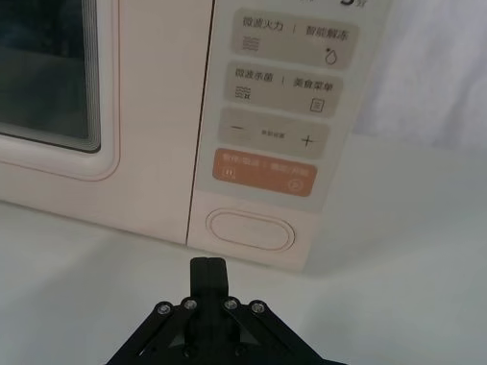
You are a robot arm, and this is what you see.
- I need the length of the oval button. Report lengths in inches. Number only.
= 2.2
